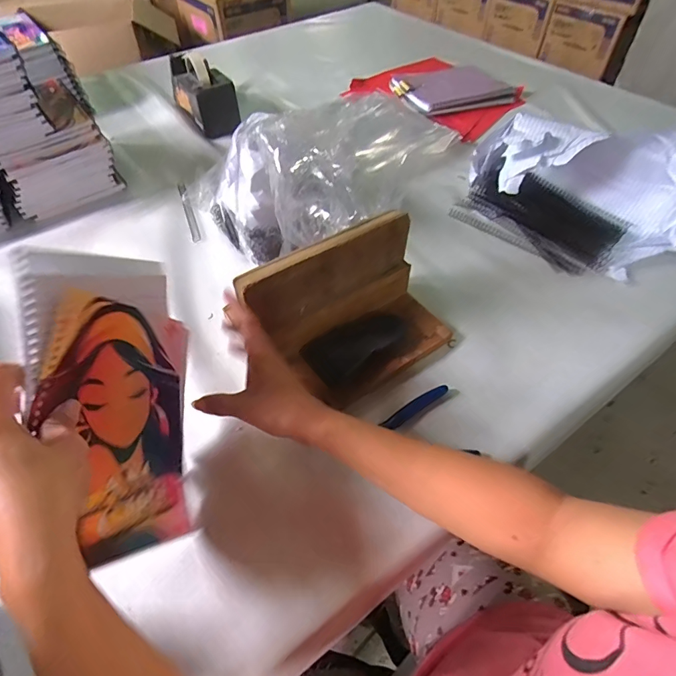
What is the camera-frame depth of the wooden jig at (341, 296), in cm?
46.8
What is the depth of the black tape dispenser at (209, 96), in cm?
84.7
